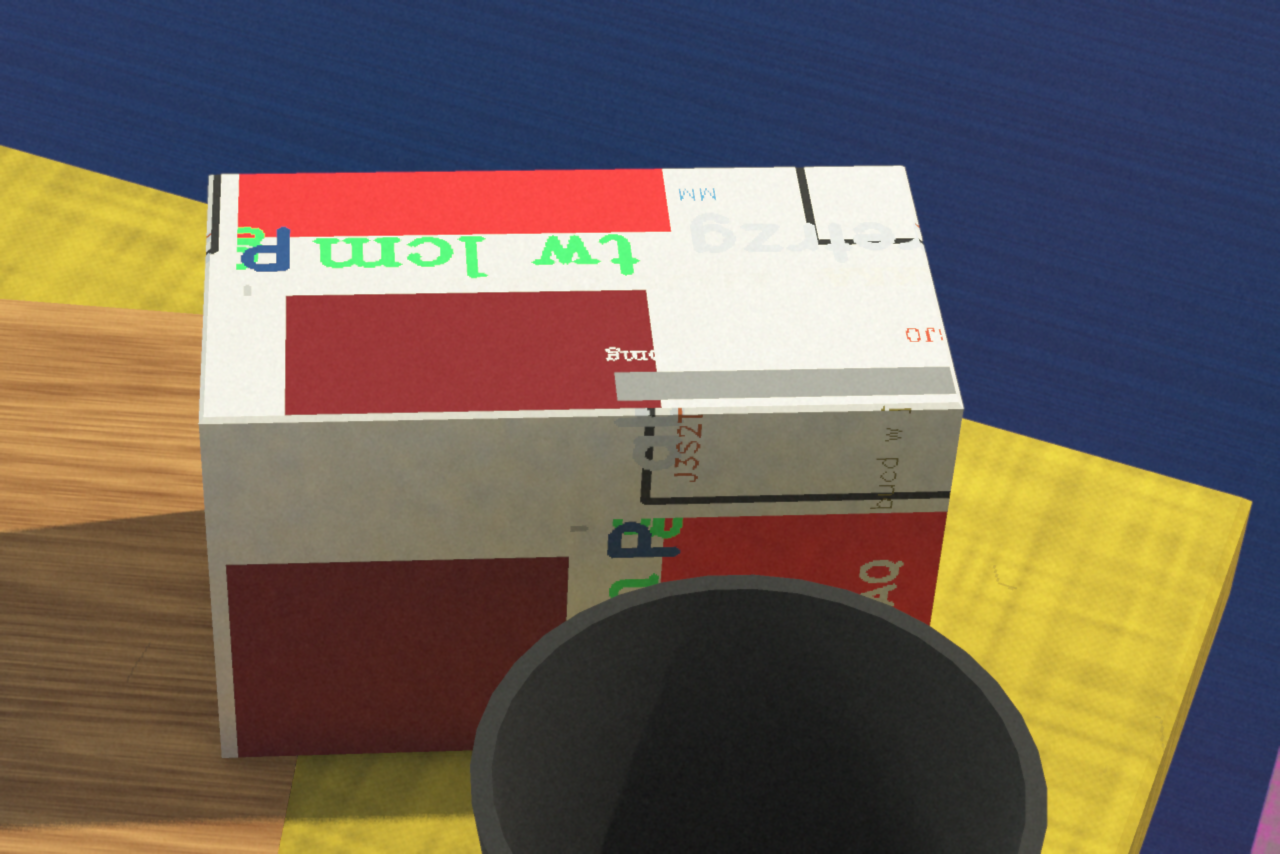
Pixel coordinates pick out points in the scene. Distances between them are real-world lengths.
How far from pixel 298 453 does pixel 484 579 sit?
4.2 cm

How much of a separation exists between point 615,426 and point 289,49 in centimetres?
55.6

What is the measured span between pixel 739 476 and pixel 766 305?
31 mm

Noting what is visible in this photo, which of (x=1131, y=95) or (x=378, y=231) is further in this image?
(x=1131, y=95)

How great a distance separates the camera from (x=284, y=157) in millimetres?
1043

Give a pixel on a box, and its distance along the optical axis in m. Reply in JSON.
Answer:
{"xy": [545, 421], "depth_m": 0.480}

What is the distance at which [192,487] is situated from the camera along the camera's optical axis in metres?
0.58

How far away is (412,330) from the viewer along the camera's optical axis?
49.3 cm

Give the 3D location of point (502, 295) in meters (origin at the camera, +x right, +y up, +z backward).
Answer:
(-0.023, 0.022, -0.501)

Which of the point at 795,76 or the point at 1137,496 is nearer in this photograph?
the point at 1137,496

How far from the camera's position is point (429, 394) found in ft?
1.58

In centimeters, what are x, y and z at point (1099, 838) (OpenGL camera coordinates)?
(8.0, -7.2, -52.3)

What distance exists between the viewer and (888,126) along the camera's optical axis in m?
0.94

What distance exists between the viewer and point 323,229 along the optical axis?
1.680 ft

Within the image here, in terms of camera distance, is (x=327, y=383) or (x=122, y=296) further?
(x=122, y=296)

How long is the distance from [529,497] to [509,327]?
28 millimetres

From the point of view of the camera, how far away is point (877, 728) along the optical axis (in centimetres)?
45.0

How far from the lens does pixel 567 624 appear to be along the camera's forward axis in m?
0.44
